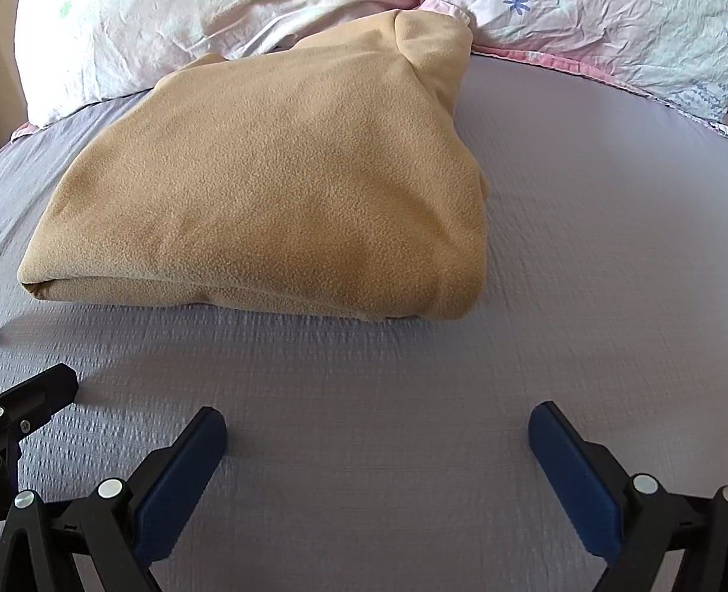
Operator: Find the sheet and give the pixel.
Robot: x=615, y=274
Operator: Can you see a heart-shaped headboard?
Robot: no
